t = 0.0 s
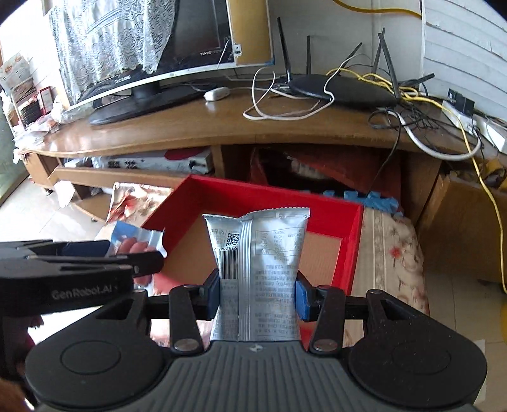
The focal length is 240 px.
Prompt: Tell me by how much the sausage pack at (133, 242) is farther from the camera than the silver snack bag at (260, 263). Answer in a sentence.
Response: The sausage pack at (133, 242) sits deeper in the scene than the silver snack bag at (260, 263), by 6.7 cm.

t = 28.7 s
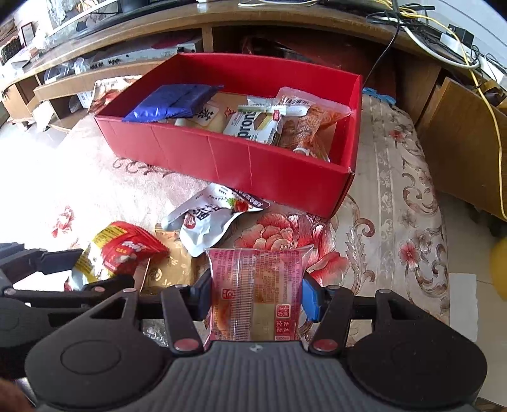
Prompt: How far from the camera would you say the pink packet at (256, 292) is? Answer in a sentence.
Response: Seen from the camera, the pink packet at (256, 292) lies at a depth of 12.5 cm.

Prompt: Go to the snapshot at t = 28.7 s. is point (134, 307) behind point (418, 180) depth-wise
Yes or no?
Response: no

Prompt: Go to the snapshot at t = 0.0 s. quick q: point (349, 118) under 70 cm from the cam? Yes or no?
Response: yes

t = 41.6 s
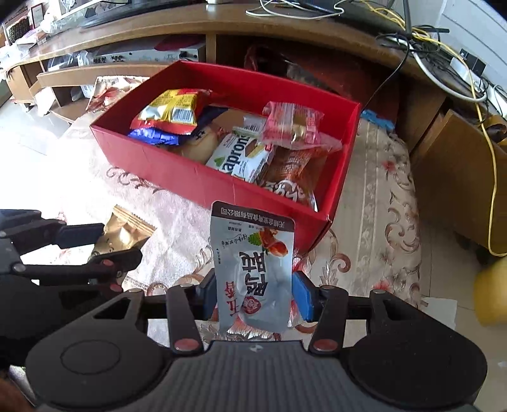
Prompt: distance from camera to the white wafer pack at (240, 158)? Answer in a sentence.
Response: Seen from the camera, the white wafer pack at (240, 158) lies at a depth of 22.8 cm.

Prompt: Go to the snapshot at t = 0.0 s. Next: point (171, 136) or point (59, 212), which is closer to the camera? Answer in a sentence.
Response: Measured from the camera, the closer of point (171, 136) and point (59, 212) is point (171, 136).

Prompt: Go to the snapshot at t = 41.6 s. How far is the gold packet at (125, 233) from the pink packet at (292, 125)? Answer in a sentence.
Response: The straight-line distance between the gold packet at (125, 233) and the pink packet at (292, 125) is 18.5 cm.

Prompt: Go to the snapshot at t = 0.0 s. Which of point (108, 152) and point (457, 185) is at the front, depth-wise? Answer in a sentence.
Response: Comparing point (108, 152) with point (457, 185), the nearer to the camera is point (457, 185).

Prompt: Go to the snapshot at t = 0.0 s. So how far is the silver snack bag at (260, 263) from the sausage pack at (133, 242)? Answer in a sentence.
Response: Measured point to point, the silver snack bag at (260, 263) and the sausage pack at (133, 242) are 13.3 cm apart.

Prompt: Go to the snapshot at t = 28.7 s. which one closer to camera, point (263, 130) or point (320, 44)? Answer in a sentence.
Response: In the comparison between point (263, 130) and point (320, 44), the closer to the camera is point (263, 130).

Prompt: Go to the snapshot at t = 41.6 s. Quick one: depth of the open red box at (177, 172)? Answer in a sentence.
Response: The distance between the camera and the open red box at (177, 172) comes out to 20.9 cm.

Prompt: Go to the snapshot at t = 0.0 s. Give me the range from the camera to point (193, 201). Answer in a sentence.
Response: From the lens, point (193, 201) is about 40.1 cm away.

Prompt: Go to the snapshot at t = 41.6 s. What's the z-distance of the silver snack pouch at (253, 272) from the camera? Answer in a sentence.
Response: The silver snack pouch at (253, 272) has a depth from the camera of 13.6 cm.

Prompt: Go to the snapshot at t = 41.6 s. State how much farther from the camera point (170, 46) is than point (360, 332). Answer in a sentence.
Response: The camera's distance to point (170, 46) is greater than its distance to point (360, 332) by 14.8 cm.

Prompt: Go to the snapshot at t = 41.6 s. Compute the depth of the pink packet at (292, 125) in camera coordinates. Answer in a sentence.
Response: The z-distance from the camera to the pink packet at (292, 125) is 22.1 cm.

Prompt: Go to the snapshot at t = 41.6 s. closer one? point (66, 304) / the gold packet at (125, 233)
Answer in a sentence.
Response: Depth-wise, of point (66, 304) and the gold packet at (125, 233), the nearer is point (66, 304).

